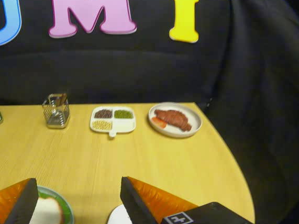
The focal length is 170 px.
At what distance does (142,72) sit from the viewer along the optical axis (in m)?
0.751

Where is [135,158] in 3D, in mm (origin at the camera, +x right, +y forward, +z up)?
(-34, 472, -148)

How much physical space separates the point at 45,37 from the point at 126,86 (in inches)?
17.01

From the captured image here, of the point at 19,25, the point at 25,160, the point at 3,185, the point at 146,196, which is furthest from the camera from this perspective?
the point at 19,25

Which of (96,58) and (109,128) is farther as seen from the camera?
(96,58)

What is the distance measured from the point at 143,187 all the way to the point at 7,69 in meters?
0.809

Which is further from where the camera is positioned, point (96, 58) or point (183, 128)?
point (96, 58)

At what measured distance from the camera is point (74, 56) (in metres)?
0.626

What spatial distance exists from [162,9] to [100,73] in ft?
1.416

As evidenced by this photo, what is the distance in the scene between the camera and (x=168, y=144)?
0.544 m

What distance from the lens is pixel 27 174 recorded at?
33.5 centimetres

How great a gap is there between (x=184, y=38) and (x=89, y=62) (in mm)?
450

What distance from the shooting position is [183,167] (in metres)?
0.461

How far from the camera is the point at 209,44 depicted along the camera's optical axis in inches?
30.16

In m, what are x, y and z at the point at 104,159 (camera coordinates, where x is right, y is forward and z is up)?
(-0.119, 0.450, -0.150)

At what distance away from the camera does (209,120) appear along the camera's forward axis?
3.357 ft

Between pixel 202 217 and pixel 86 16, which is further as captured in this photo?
pixel 86 16

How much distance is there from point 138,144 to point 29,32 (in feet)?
2.155

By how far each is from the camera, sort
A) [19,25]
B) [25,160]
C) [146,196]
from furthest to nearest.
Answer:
[19,25], [25,160], [146,196]

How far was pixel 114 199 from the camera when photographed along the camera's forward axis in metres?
0.337

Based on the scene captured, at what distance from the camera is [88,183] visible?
0.365m

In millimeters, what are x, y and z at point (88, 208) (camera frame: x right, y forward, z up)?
(-109, 299, -242)

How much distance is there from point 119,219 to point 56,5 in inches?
31.99
